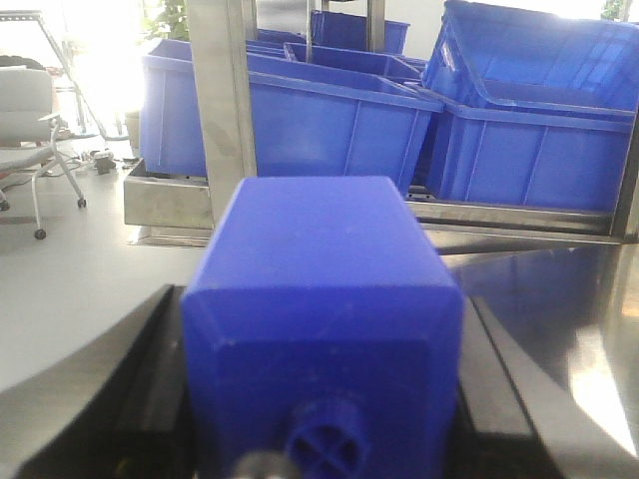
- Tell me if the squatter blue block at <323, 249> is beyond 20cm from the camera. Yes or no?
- No
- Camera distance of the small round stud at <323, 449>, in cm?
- Close to 7.5cm.
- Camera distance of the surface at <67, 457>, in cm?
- Close to 6.3cm.
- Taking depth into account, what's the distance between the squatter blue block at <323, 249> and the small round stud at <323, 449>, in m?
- I'd say 0.032m.
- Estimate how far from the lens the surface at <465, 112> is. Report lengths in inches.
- It's roughly 28.2in from the lens.
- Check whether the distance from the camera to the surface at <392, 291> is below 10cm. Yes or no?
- Yes
